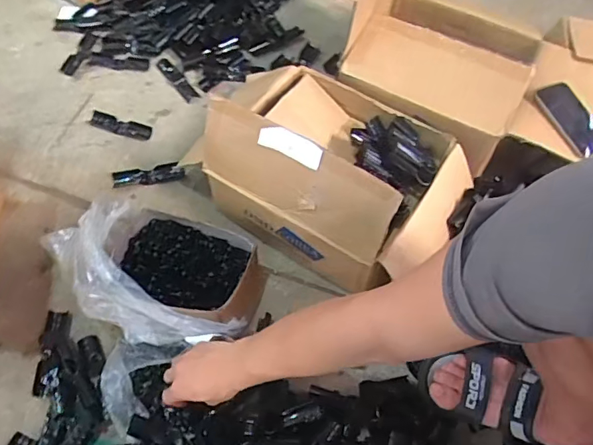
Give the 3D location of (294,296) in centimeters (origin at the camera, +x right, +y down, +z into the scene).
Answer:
(-0.3, 12.2, 80.6)

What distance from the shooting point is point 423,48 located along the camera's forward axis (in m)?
0.856

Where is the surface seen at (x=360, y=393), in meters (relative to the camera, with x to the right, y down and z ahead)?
(0.091, 0.243, 0.694)

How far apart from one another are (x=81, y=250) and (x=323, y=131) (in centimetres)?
45.3

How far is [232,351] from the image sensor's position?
0.608 meters

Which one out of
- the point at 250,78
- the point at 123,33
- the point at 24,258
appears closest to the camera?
the point at 24,258

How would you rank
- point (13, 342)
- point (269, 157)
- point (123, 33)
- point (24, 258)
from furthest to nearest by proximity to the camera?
point (123, 33) > point (24, 258) > point (13, 342) > point (269, 157)

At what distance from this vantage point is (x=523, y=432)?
63.4cm

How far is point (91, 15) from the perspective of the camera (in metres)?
1.065

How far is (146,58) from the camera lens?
1.024 m

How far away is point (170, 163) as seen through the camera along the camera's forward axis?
89.2 cm

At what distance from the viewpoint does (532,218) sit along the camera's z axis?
328 millimetres

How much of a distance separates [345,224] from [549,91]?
0.459m

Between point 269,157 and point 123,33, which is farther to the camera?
point 123,33

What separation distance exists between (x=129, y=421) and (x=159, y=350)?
10.4cm

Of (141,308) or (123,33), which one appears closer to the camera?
(141,308)

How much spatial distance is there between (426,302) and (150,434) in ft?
1.547

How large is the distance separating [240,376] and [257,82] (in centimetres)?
57.5

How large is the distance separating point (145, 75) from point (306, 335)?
29.32 inches

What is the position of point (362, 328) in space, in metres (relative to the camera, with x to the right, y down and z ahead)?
(0.061, 0.098, 0.453)

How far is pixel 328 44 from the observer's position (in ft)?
3.641

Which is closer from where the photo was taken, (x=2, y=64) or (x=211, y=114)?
(x=211, y=114)

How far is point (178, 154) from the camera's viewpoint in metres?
0.893
